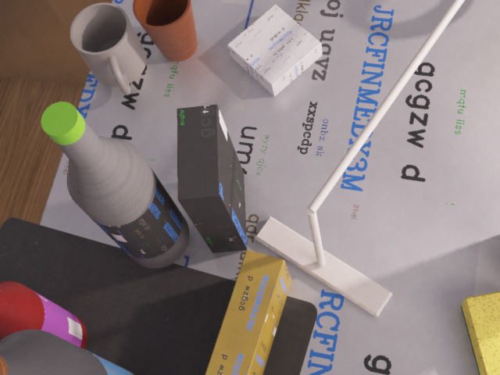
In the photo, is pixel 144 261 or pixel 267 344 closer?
pixel 267 344

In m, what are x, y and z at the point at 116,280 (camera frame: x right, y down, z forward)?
(-0.152, 0.106, 0.849)

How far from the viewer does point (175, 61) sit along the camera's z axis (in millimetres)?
946

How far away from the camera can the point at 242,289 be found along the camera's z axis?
0.739 m

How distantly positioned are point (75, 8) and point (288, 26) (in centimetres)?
104.7

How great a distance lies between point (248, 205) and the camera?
2.824 feet

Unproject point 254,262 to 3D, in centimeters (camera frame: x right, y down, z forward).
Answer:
(0.4, 7.5, 74.8)

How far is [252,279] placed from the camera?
29.20 inches

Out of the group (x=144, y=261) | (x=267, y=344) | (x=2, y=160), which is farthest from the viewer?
(x=2, y=160)

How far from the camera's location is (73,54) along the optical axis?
190.1 centimetres

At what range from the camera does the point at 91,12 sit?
0.909m

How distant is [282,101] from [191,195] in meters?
0.262

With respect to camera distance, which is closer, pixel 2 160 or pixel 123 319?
pixel 123 319

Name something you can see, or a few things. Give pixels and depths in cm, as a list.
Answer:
- cup (173, 35): 88.1 cm

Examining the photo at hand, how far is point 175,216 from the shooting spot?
79.2 centimetres

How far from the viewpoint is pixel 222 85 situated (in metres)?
0.925

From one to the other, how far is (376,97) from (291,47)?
0.389ft

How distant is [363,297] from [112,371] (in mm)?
276
